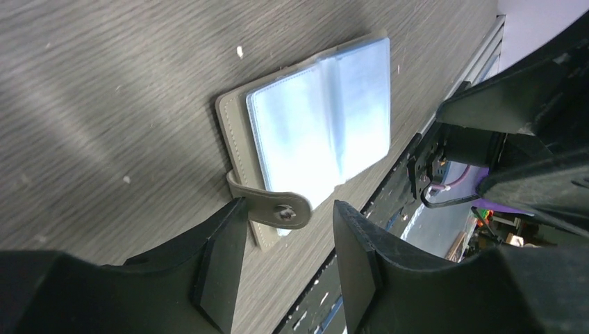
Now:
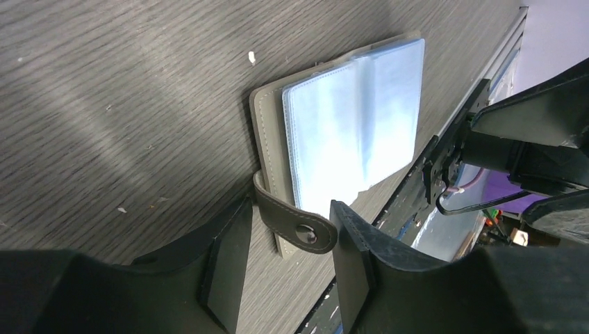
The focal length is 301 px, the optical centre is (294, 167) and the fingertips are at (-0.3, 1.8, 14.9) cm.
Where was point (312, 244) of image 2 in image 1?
[291, 221]
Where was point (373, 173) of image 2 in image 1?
[348, 167]
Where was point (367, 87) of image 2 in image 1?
[334, 87]
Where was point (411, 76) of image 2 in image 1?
[378, 74]
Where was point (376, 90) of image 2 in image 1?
[343, 89]
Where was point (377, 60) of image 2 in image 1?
[341, 61]
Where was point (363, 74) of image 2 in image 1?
[328, 75]
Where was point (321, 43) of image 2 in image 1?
[302, 41]
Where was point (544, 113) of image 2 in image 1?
[500, 102]
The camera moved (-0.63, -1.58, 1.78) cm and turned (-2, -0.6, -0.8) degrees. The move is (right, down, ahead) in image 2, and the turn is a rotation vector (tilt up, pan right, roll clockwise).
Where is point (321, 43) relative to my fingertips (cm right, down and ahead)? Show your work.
Same point in image 1: (302, 41)
Lens distortion: small
With the camera's turn undone = (302, 41) rotated by (2, 0.6, 0.8) degrees = (307, 29)
Shift in x = 307 − 321 = -14 px
Pixels from centre = 307 − 294 = 13 px
Depth = (focal length × move right − pixels from centre × move ahead) ÷ shift = (301 × (-0.63) − 13 × 1.78) ÷ (-14) = (-189.63 − 23.14) ÷ (-14) = -212.77 ÷ (-14) = 15.2 cm
Right of the camera = (x − centre x) × depth ÷ focal length = (321 − 294) × 15.2 ÷ 301 = 1.4 cm
Down from the camera = (y − centre y) × depth ÷ focal length = (43 − 167) × 15.2 ÷ 301 = -6.3 cm
From the fingertips = (right, down, depth) − fingertips = (1.4, -6.3, 15.2) − (-0.3, 1.8, 14.9) = (1.7, -8.1, 0.3) cm
Between the fingers? no
